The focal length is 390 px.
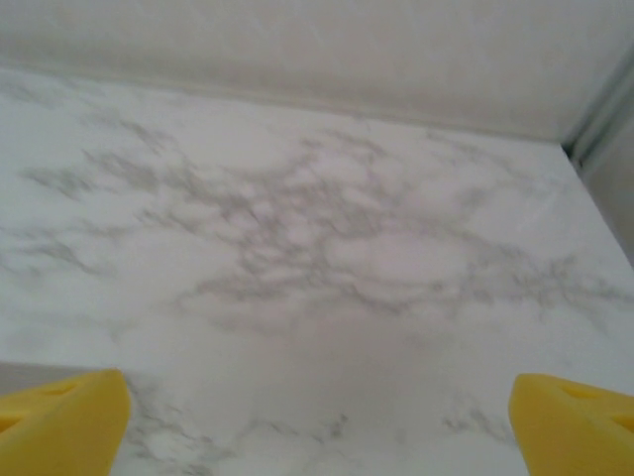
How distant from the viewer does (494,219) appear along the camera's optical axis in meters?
0.374

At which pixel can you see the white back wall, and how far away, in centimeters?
[297,40], 43.4 centimeters

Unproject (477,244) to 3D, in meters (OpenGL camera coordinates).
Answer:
(0.145, -0.003, -0.350)

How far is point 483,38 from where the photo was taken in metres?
0.422

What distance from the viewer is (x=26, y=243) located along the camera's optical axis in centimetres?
29.1

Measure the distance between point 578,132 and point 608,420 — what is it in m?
0.537

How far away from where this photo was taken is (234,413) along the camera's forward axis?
232 millimetres

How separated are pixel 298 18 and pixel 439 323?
34.4 cm

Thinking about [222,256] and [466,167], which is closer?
[222,256]

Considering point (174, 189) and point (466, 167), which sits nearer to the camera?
point (174, 189)

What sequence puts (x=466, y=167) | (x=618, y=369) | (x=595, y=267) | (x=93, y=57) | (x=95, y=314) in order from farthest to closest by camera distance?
(x=93, y=57) > (x=466, y=167) > (x=595, y=267) > (x=618, y=369) > (x=95, y=314)

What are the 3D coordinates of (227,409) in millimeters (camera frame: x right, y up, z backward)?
(-54, -101, -233)

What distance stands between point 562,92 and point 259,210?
0.397 m

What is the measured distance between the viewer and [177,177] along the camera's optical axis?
35.8 centimetres

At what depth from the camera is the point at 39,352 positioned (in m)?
0.240

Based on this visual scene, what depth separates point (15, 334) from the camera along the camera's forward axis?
0.806 feet

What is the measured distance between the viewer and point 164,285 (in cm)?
28.3

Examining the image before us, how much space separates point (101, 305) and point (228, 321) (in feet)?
0.287
